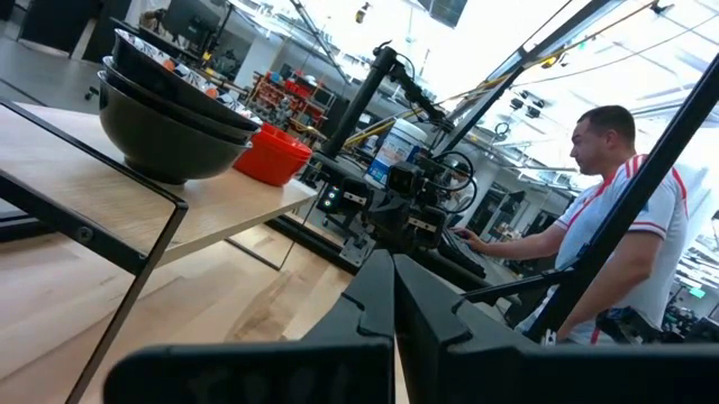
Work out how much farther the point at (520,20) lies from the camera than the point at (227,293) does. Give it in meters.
2.960

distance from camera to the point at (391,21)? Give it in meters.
3.994

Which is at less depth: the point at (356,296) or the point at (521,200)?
point at (356,296)

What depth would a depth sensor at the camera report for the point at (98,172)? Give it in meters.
0.256

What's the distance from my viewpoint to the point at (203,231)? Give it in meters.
0.281

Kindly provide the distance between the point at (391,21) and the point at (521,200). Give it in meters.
2.441

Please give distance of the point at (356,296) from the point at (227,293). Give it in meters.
0.469

